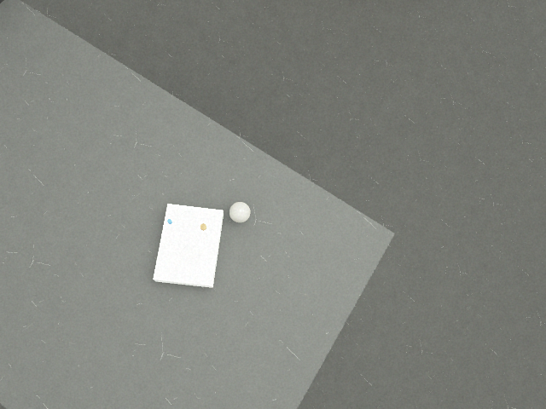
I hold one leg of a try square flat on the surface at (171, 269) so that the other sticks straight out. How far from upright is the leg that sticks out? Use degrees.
0 degrees.
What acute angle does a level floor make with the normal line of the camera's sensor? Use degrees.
71 degrees.
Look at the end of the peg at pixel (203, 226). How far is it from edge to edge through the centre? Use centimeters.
1.2 cm.
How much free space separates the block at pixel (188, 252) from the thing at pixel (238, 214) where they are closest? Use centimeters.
1.2 cm.
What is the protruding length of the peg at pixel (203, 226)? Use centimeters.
0.9 cm.
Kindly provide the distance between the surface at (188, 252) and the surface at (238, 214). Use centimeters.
11.4 cm.
